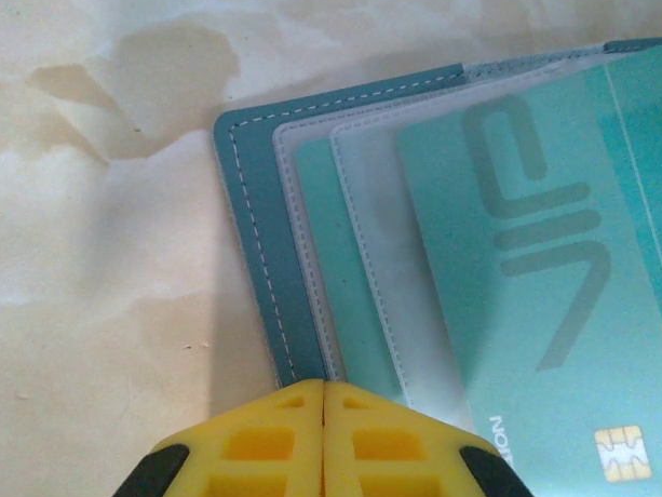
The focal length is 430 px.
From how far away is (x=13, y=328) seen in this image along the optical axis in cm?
7.5

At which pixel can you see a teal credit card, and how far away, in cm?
[543,255], 8.5 cm

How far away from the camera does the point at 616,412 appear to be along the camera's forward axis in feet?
0.280

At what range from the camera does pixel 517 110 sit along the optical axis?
0.084m

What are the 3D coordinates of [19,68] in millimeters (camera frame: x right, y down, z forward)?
(-58, -34, 77)

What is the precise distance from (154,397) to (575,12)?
17.2 centimetres

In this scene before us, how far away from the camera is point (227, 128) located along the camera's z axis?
0.301 feet

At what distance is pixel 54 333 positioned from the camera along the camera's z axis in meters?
0.077

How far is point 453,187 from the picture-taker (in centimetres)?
8.6

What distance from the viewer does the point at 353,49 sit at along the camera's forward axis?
10.7cm

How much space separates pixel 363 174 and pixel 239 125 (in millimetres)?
29

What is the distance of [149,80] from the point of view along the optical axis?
8.7 cm

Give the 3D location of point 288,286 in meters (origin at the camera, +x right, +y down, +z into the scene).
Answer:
(-0.009, 0.008, 0.092)

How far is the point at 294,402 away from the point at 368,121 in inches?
2.35

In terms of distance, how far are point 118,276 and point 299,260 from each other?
3.7cm
